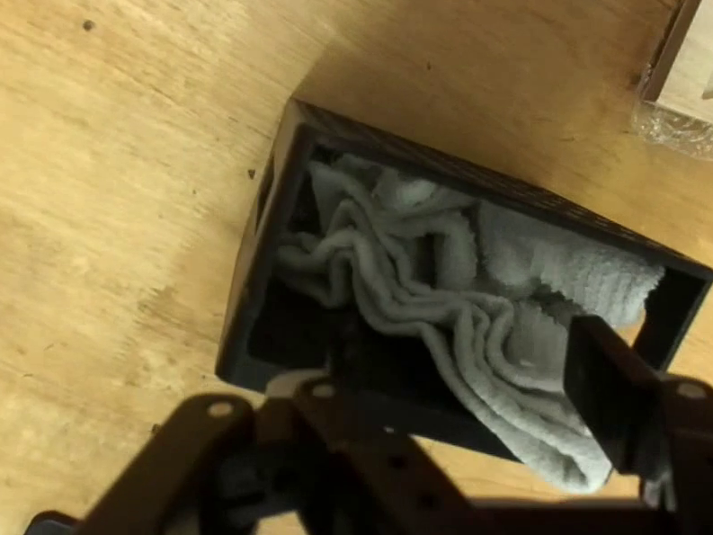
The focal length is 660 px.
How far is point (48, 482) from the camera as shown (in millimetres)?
345

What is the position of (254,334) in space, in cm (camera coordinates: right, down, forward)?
(-3.1, 2.1, 20.3)

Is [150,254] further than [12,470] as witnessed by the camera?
No

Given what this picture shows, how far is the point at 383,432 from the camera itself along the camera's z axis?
10.4cm

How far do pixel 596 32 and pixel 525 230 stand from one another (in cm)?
13.0

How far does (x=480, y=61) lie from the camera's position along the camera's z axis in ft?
0.994

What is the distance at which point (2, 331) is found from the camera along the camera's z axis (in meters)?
0.317

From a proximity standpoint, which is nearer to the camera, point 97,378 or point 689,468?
point 689,468

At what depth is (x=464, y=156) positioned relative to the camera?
316 mm

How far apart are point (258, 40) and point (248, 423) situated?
0.214 metres

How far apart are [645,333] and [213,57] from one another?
0.207 m

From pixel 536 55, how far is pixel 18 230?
0.252 m

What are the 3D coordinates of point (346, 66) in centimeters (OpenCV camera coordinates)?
(-0.5, -9.1, 29.7)

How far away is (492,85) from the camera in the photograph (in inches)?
12.09

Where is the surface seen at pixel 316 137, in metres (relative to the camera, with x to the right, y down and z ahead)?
(-0.011, -0.035, 0.175)

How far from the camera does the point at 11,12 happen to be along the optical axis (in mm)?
274

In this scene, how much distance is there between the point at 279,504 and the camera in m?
0.118

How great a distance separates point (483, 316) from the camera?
0.747 ft

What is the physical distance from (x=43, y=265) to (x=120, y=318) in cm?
4.3

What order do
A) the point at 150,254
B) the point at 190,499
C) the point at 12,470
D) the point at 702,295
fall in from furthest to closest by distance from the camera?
the point at 12,470
the point at 150,254
the point at 702,295
the point at 190,499

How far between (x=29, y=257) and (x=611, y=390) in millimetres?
267

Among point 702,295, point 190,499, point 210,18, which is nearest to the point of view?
point 190,499

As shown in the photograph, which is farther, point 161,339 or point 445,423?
point 161,339
